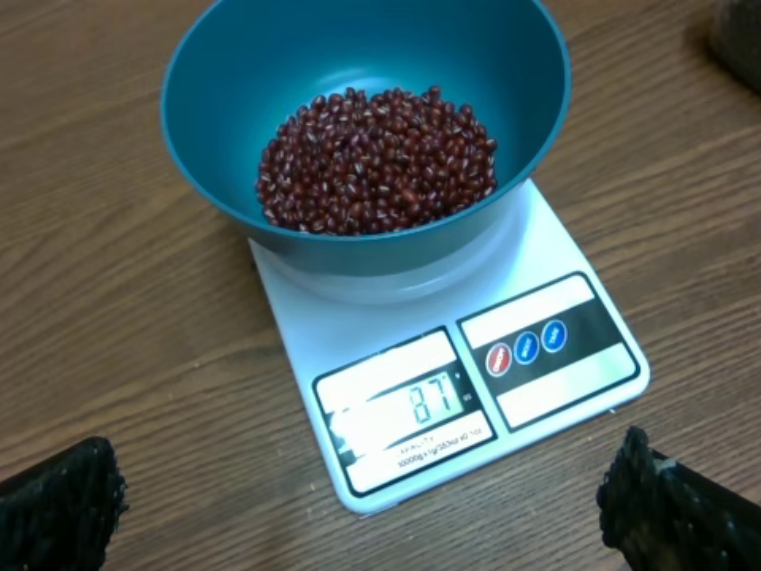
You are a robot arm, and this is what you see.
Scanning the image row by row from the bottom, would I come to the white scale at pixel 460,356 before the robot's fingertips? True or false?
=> false
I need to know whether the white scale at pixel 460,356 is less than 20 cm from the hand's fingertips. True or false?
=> true
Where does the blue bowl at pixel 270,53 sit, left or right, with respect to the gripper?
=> left
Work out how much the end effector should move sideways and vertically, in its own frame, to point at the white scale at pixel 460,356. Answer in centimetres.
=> right by 4.1 cm / down by 6.0 cm
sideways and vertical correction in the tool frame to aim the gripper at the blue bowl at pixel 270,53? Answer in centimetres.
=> left by 5.3 cm / up by 6.4 cm
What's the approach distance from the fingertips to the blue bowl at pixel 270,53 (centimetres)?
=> 21.9 cm
